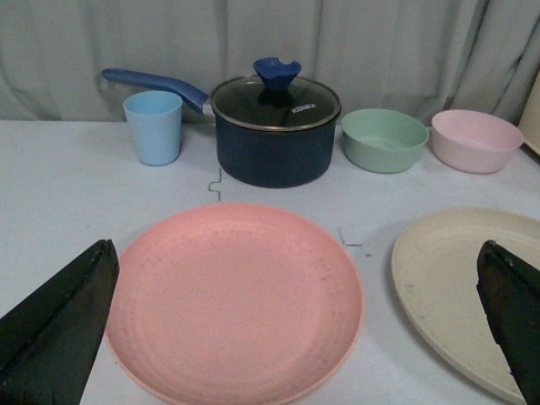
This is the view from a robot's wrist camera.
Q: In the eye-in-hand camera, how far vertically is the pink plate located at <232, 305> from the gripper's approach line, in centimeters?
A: 25.7 cm down.
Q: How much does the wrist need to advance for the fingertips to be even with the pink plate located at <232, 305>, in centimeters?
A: Roughly 20.4 cm.
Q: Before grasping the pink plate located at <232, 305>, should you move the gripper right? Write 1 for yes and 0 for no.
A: 0
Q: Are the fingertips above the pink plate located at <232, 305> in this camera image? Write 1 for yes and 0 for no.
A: 1.
